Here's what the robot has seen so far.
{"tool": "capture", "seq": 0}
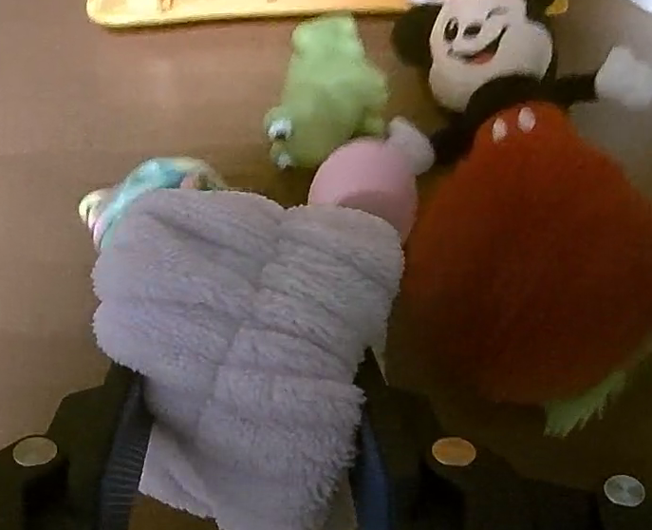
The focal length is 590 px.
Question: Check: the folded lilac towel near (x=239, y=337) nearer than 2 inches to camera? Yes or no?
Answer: No

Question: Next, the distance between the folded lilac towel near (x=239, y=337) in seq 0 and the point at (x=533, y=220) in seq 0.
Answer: 3.2 inches

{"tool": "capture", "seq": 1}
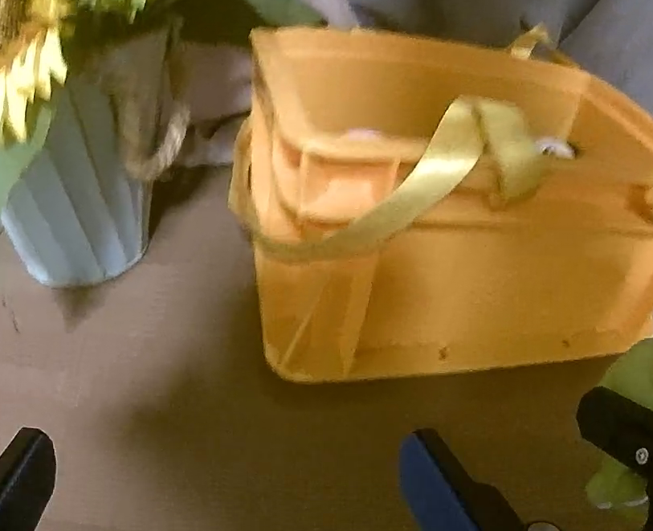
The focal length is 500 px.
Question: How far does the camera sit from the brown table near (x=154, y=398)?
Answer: 9.6 inches

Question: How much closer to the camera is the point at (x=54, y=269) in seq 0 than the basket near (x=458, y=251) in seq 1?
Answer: 1.4 inches

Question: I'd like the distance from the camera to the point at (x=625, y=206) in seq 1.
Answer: 8.6 inches

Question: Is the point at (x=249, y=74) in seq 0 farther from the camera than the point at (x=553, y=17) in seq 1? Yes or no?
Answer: No

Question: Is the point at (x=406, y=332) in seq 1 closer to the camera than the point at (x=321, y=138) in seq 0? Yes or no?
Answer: No

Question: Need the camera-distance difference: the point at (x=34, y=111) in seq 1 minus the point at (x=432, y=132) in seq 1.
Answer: -8.4 inches

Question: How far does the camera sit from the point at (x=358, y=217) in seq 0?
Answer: 4.6 inches

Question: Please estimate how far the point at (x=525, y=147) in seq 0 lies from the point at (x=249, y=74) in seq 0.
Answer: 6.2 inches

